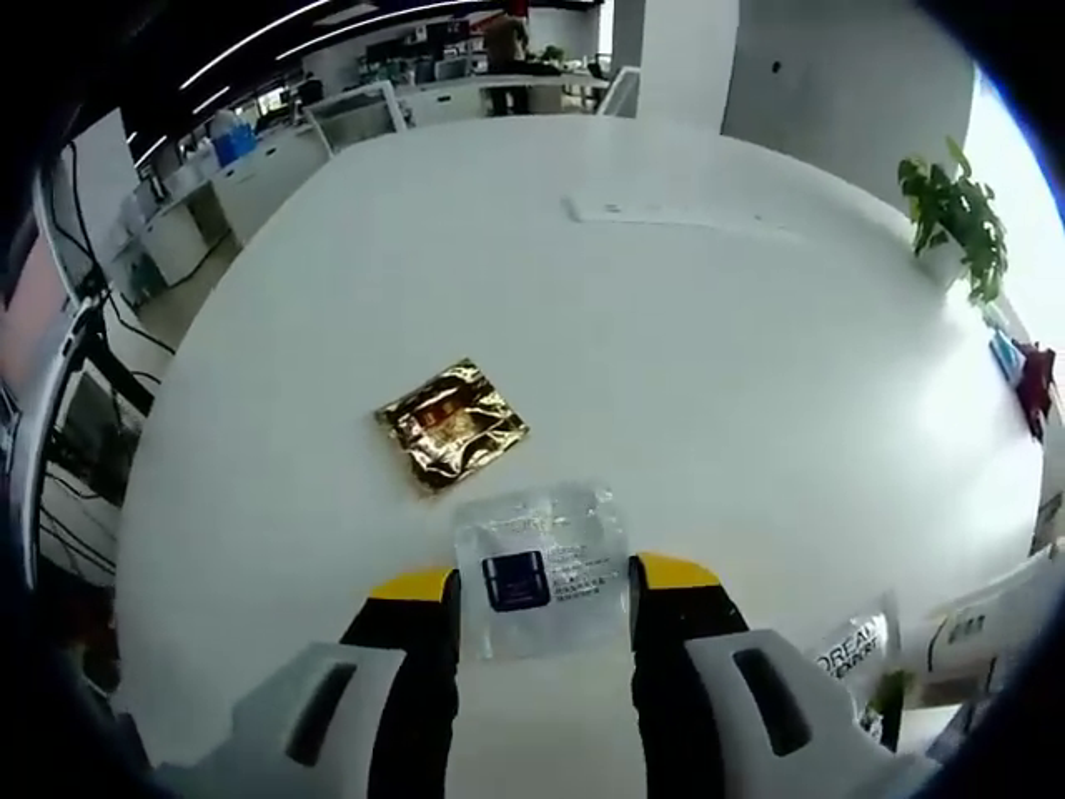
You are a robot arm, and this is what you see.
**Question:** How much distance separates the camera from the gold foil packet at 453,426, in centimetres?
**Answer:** 17.8

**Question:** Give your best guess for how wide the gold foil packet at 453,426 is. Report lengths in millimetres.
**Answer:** 59

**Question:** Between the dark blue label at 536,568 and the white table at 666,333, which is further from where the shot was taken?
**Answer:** white table

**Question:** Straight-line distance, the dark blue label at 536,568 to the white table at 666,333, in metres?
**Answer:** 0.168

